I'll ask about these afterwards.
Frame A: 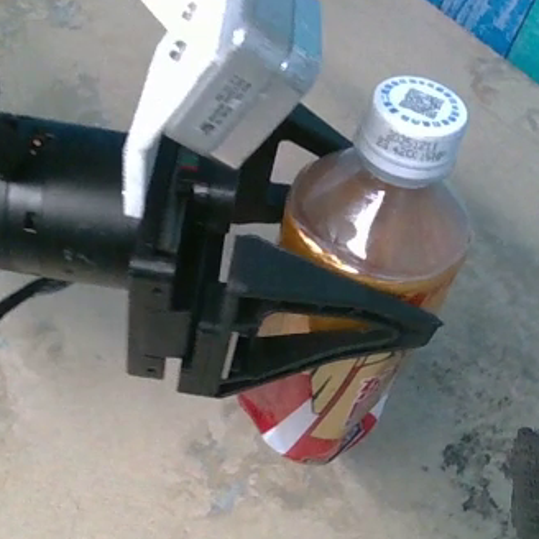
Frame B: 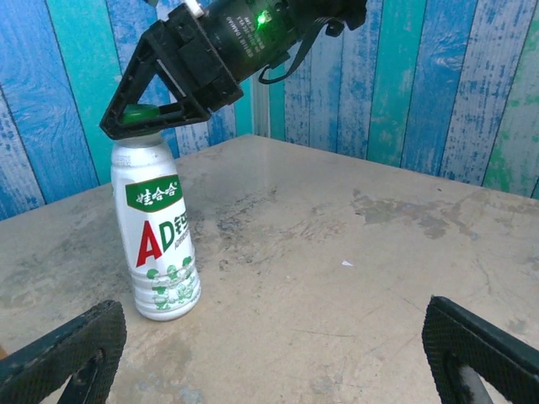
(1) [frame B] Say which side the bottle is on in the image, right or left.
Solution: left
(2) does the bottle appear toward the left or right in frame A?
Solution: right
